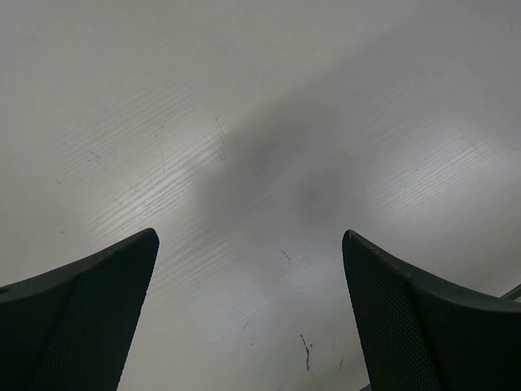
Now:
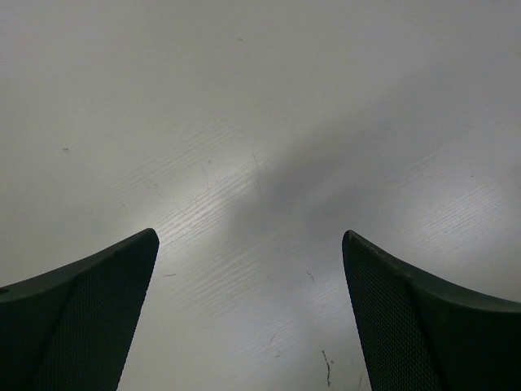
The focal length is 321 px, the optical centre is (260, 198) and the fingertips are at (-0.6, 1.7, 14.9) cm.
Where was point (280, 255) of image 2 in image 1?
[251, 234]
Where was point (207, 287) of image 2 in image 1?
[169, 274]
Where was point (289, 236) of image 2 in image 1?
[261, 212]
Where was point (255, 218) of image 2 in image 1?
[220, 193]
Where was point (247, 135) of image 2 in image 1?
[207, 94]
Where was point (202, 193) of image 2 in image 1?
[156, 165]
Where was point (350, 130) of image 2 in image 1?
[327, 88]
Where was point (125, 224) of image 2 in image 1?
[65, 205]
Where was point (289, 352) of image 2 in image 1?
[264, 339]
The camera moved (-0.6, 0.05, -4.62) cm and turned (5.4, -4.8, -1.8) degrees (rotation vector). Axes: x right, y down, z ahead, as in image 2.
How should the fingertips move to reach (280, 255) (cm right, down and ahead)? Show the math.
In image 1: (251, 234)
Lens distortion: small
Without the rotation = (251, 234) rotated by (-5.4, 4.8, 1.8) degrees = (276, 265)
Parallax in y = 265 - 255 = 10 px
Pixels from centre = 265 - 198 = 67 px
Depth = (focal length · move down - pixels from centre · move ahead) / parallax = (321 · 0.05 - 67 · (-4.62)) / 10 = (16.05 - (-309.54)) / 10 = 325.59 / 10 = 32.6 cm
Right of the camera = (x - centre x) · depth / focal length = (280 - 260) · 32.6 / 321 = 2.0 cm
Down from the camera = (y - centre y) · depth / focal length = (255 - 198) · 32.6 / 321 = 5.8 cm
From the fingertips = (right, down, depth) - fingertips = (2.0, 5.8, 32.6) - (-0.6, 1.7, 14.9) = (2.6, 4.1, 17.7) cm
If I closed now, would that point be between the fingertips? no
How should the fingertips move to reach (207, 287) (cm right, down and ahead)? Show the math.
In image 1: (169, 274)
Lens distortion: small
Without the rotation = (169, 274) rotated by (-5.4, 4.8, 1.8) degrees = (193, 302)
Parallax in y = 302 - 287 = 15 px
Pixels from centre = 302 - 198 = 104 px
Depth = (focal length · move down - pixels from centre · move ahead) / parallax = (321 · 0.05 - 104 · (-4.62)) / 15 = (16.05 - (-480.48)) / 15 = 496.53 / 15 = 33.1 cm
Right of the camera = (x - centre x) · depth / focal length = (207 - 260) · 33.1 / 321 = -5.5 cm
Down from the camera = (y - centre y) · depth / focal length = (287 - 198) · 33.1 / 321 = 9.2 cm
From the fingertips = (right, down, depth) - fingertips = (-5.5, 9.2, 33.1) - (-0.6, 1.7, 14.9) = (-4.9, 7.5, 18.2) cm
If I closed now, would that point be between the fingertips? no
